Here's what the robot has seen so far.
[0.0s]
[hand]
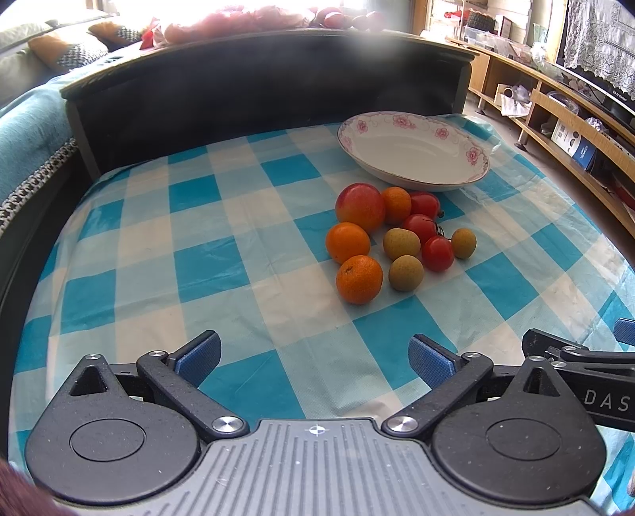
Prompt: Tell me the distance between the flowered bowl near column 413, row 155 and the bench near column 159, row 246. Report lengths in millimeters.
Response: 308

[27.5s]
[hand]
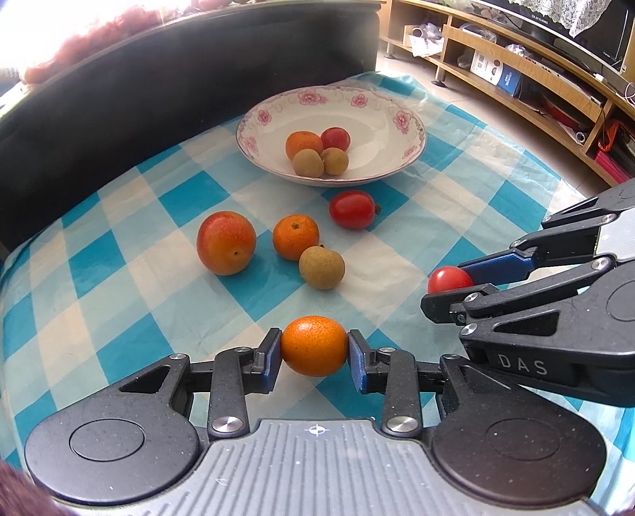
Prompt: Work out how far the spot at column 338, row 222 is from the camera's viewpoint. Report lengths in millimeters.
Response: 224

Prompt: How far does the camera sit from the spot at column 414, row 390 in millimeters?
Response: 76

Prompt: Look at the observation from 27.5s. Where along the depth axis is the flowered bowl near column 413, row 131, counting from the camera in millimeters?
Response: 265

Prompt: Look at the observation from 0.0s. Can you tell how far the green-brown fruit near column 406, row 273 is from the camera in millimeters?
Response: 213

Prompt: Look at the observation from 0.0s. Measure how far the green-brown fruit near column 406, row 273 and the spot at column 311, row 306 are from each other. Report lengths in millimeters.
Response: 74

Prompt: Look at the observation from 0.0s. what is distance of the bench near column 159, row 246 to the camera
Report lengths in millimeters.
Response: 241

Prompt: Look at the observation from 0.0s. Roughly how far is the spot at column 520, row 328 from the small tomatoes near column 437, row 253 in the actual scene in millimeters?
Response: 96

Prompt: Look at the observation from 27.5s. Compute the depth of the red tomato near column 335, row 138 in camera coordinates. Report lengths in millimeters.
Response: 258

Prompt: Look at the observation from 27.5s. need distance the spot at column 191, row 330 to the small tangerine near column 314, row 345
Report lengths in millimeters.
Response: 98

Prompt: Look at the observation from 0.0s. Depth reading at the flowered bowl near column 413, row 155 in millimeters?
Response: 344

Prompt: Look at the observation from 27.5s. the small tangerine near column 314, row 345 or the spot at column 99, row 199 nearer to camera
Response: small tangerine near column 314, row 345

